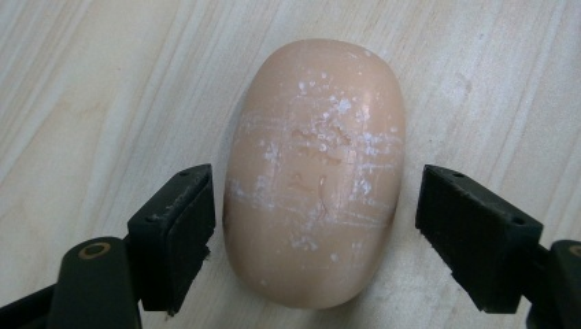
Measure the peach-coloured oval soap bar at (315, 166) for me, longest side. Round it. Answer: That's around 9 cm.
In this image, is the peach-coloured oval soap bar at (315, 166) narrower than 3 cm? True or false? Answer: false
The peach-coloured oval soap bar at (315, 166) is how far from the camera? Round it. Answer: About 9 cm.
